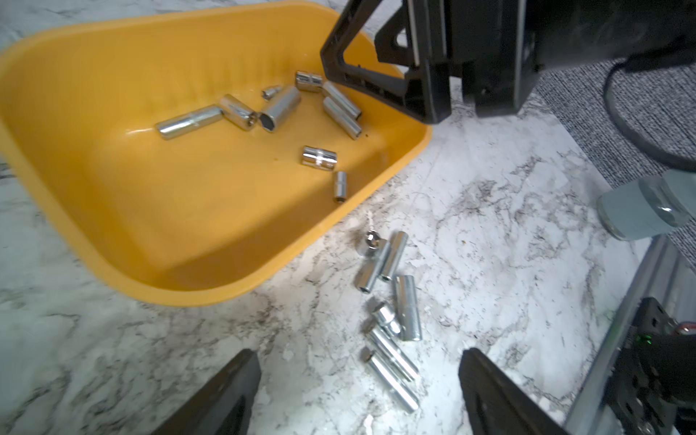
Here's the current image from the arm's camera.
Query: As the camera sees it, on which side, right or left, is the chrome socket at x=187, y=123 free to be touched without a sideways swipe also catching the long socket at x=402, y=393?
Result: Left
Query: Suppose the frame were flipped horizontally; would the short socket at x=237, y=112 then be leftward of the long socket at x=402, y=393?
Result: No
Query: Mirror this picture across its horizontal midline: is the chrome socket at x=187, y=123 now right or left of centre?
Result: Left
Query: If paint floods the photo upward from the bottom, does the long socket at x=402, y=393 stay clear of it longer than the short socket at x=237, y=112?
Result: No
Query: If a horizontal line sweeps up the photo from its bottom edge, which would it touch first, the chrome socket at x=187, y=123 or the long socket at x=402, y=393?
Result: The long socket
